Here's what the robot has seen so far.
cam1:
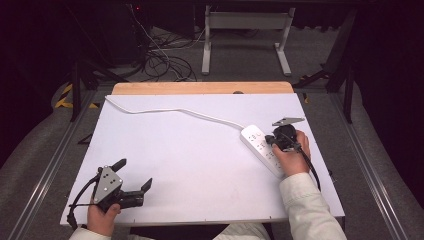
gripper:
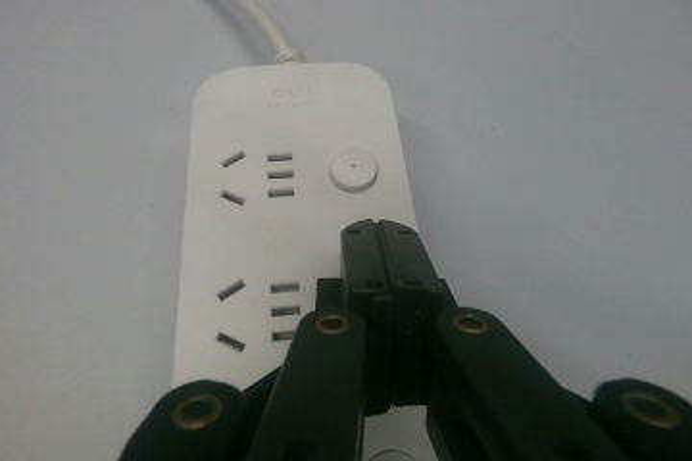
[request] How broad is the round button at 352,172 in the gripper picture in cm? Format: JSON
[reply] {"value_cm": 1.4}
